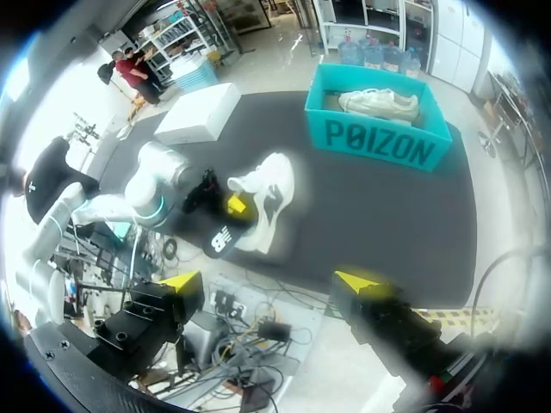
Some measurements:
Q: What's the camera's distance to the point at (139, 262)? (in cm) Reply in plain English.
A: The point at (139, 262) sits 157.2 centimetres from the camera.
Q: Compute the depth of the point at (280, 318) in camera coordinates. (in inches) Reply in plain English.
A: The depth of the point at (280, 318) is 38.0 inches.
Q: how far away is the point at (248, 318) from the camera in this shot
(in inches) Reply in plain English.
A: Measured from the camera, the point at (248, 318) is 39.7 inches away.
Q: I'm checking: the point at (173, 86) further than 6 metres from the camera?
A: No.
